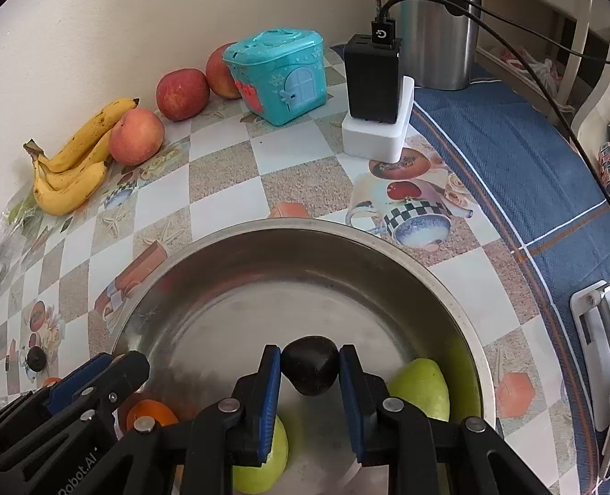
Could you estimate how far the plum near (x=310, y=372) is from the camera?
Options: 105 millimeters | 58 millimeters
105 millimeters
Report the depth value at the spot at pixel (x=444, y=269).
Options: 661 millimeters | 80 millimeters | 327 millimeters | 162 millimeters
162 millimeters
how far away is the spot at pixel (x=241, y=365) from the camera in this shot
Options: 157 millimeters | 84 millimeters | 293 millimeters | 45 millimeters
157 millimeters
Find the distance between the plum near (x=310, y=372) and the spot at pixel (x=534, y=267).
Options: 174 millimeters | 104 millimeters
174 millimeters
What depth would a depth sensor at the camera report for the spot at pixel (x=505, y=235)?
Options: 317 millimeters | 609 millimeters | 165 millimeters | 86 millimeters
165 millimeters
